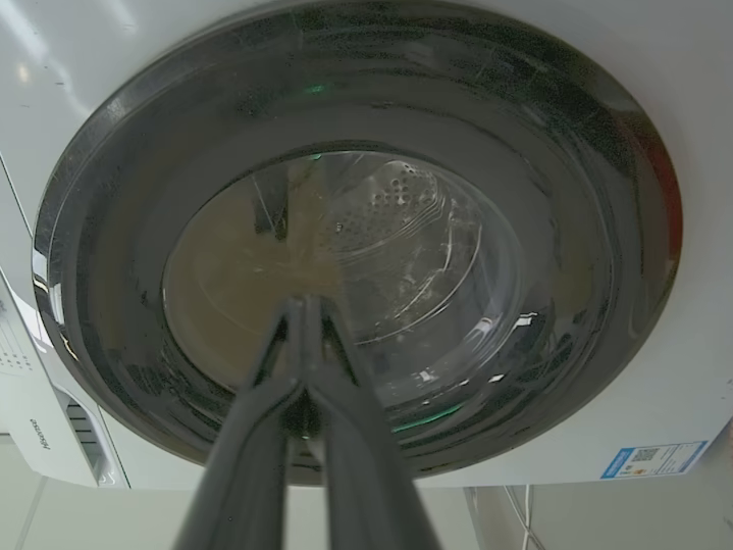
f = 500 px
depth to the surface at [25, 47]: 28 cm
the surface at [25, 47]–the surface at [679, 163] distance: 46 cm
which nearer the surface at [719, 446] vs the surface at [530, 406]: The surface at [530, 406]
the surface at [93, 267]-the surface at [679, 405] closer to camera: The surface at [93, 267]
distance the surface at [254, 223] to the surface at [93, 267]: 13 cm
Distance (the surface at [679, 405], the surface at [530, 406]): 21 cm
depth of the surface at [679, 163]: 40 cm
